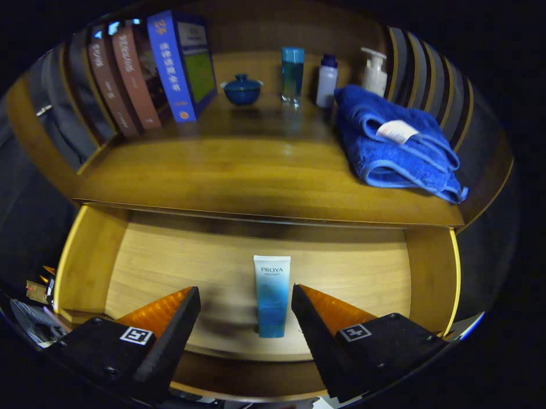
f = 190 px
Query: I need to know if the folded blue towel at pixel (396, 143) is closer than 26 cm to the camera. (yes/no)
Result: yes
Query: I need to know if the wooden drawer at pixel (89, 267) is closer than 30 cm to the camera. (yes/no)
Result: yes
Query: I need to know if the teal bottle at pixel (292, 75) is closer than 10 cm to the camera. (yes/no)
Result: no
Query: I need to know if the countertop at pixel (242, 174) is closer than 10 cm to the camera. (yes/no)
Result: no
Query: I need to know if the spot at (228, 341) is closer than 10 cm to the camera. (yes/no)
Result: no
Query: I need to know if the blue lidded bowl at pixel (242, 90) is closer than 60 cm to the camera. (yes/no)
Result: yes
